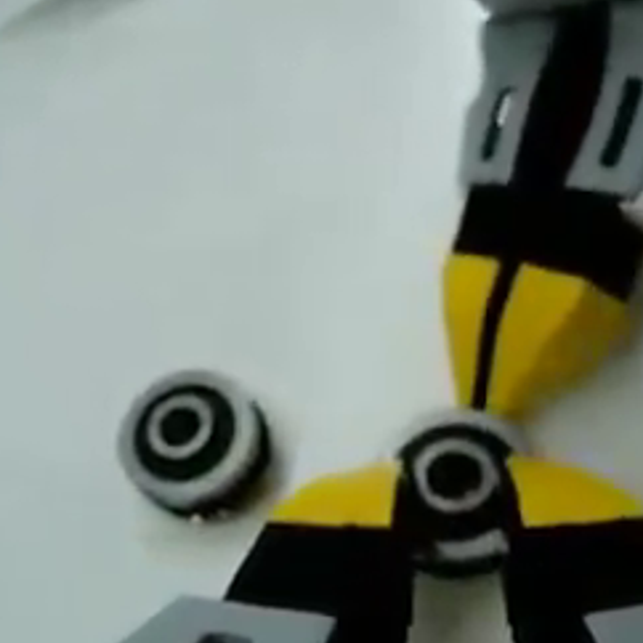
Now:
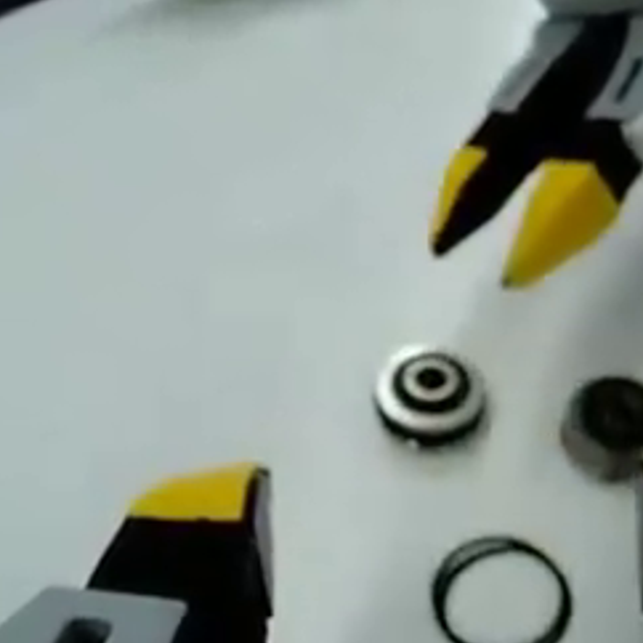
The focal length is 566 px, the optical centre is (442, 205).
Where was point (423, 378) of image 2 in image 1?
[182, 424]
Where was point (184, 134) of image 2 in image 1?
[26, 135]
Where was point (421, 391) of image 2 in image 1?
[172, 445]
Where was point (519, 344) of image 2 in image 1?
[342, 354]
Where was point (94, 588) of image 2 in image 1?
on the gripper
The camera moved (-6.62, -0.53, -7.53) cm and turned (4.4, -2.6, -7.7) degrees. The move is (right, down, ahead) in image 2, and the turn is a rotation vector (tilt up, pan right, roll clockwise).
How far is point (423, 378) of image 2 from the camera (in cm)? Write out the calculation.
Match in image 1: (182, 424)
Lens distortion: too large to triangulate
Estimated depth ≈ 20.9 cm
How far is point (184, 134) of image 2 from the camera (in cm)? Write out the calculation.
Match in image 1: (26, 135)
Lens distortion: too large to triangulate
Estimated depth ≈ 40.6 cm
